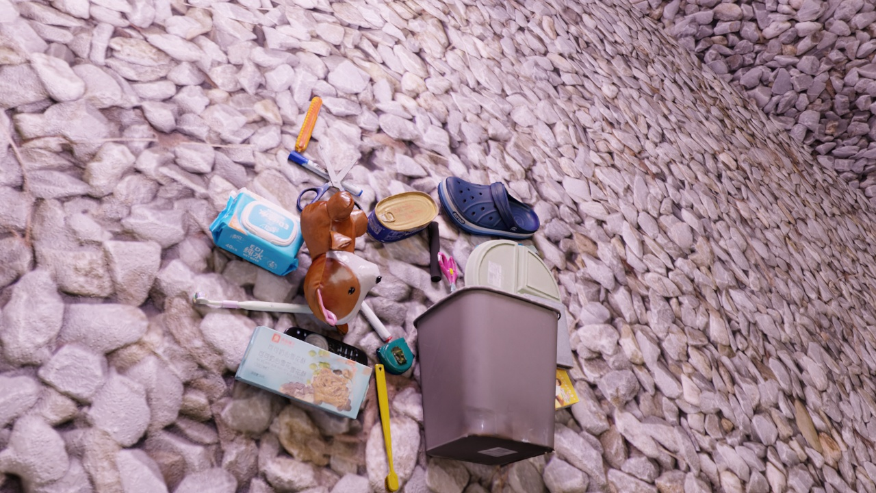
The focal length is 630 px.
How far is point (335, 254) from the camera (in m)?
0.875
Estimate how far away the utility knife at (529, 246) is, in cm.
128.6
